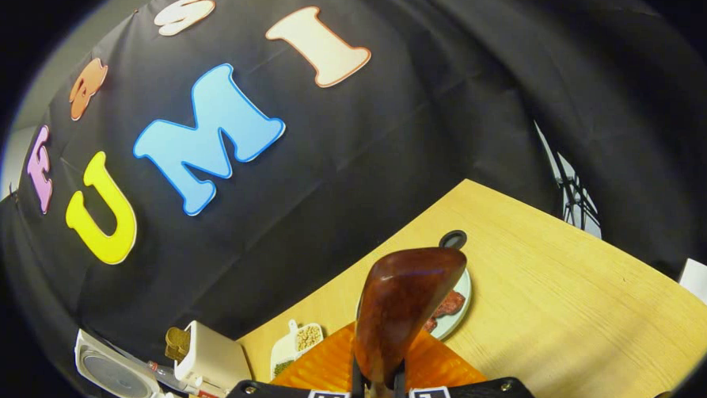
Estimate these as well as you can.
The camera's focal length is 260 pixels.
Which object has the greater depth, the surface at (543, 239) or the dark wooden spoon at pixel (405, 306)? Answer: That would be the surface at (543, 239).
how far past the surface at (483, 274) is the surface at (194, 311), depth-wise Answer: Just about 0.303 m.
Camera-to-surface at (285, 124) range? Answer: The camera is 0.586 m from the surface at (285, 124).
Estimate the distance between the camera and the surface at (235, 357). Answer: Roughly 0.448 m from the viewpoint.
